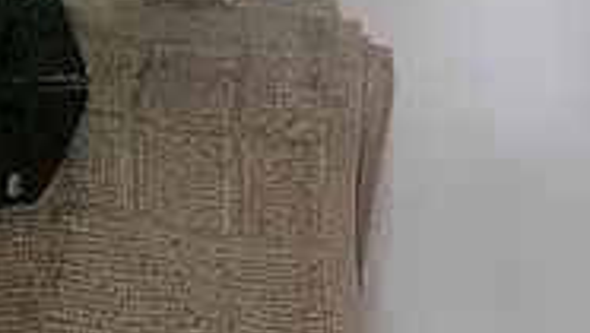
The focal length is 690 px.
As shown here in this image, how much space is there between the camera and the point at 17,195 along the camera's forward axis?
17.7cm

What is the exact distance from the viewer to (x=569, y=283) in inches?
10.68

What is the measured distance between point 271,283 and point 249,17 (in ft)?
0.289

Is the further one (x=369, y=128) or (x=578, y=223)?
(x=578, y=223)

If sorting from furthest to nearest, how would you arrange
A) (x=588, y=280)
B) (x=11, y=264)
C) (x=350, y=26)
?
(x=588, y=280), (x=350, y=26), (x=11, y=264)

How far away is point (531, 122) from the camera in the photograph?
284 millimetres

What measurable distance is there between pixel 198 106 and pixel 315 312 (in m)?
0.077

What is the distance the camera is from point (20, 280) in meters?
0.206

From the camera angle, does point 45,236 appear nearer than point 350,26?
Yes

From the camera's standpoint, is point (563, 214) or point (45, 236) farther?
point (563, 214)

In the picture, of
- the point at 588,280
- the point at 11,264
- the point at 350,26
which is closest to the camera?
the point at 11,264

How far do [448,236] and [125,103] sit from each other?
0.125 m

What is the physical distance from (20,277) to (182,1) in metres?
0.096

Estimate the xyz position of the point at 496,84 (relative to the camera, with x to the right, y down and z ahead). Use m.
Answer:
(0.084, -0.035, 0.283)

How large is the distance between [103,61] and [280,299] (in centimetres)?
9.5

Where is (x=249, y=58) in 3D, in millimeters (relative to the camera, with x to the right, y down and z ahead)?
(-15, -36, 227)

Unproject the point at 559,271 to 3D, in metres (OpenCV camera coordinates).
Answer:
(0.103, 0.040, 0.271)

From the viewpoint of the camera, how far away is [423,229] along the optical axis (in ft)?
0.834

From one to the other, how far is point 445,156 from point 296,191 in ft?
0.220

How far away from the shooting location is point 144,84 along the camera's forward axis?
218 millimetres

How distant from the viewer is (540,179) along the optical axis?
279 mm

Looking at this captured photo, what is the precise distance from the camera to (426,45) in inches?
10.81

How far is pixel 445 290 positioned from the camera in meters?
0.252
